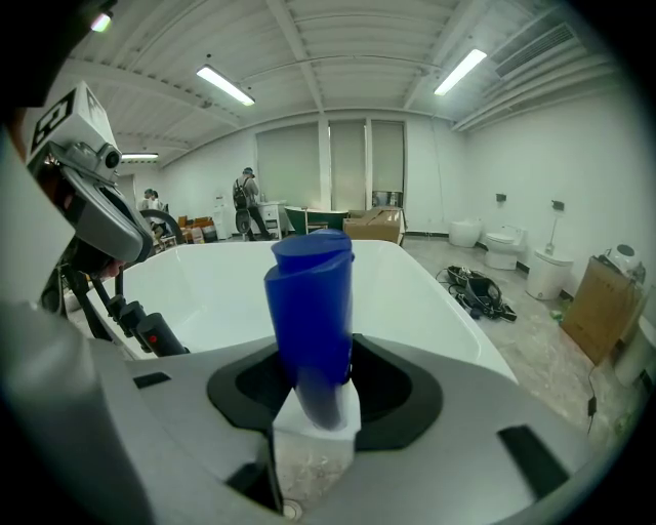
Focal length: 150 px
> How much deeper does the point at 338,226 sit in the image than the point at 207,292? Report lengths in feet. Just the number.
6.9
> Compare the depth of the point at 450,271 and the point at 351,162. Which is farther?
point at 351,162
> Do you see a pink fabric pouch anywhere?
no
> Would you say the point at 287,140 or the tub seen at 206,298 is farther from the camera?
point at 287,140
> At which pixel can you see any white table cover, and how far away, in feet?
no white table cover in this image
